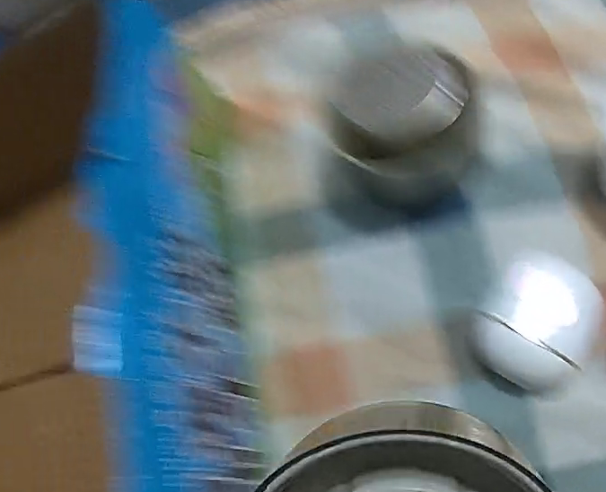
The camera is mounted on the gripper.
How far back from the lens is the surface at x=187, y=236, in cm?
I'd say 24.2 cm.
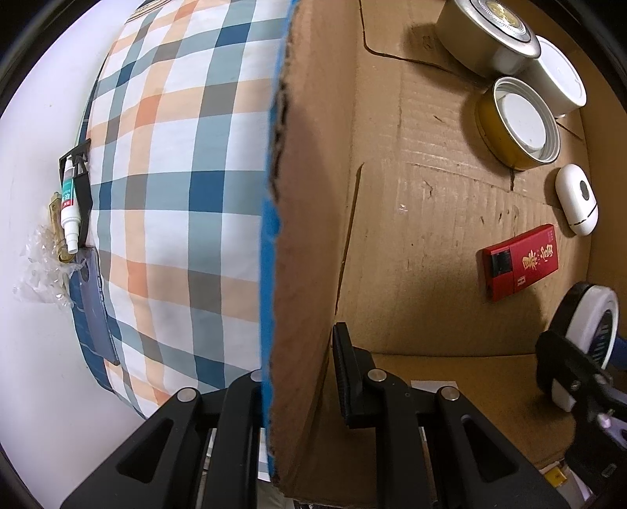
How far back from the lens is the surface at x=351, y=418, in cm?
I'd say 6.2 cm.
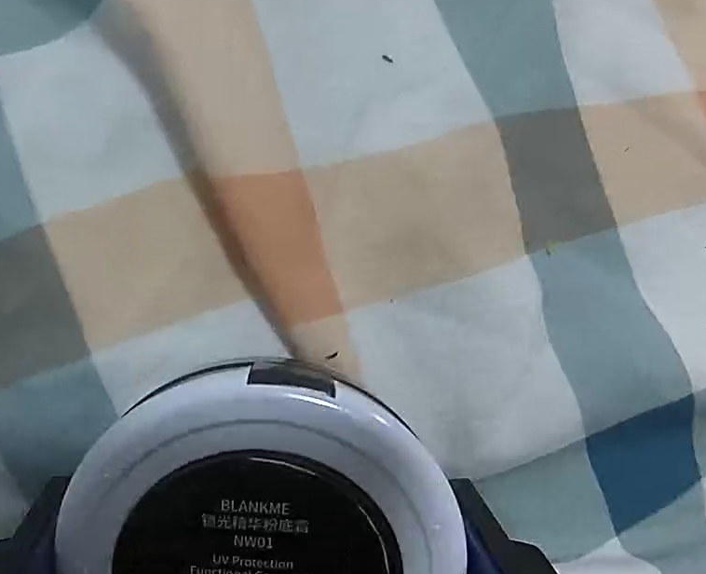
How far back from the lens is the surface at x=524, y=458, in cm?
I'd say 11.3 cm.
